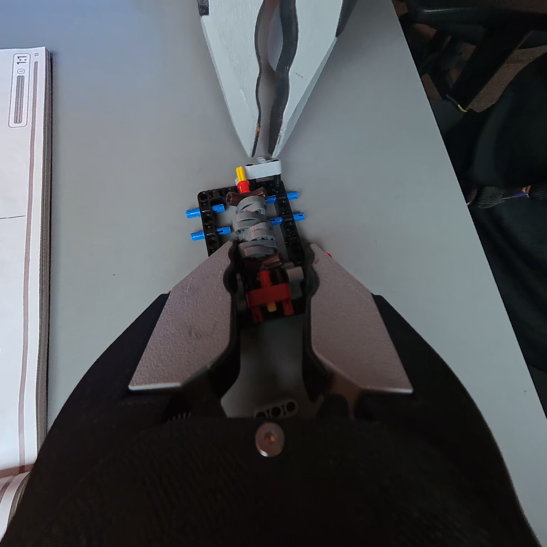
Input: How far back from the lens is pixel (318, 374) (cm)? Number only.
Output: 7.2
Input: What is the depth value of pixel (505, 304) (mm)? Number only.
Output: 229
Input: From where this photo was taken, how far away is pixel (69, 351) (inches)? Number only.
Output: 5.3
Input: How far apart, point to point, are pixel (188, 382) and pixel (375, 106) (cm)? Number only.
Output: 23.2
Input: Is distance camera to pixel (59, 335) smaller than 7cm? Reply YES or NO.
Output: NO
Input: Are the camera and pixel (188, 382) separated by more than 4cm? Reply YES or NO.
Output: YES
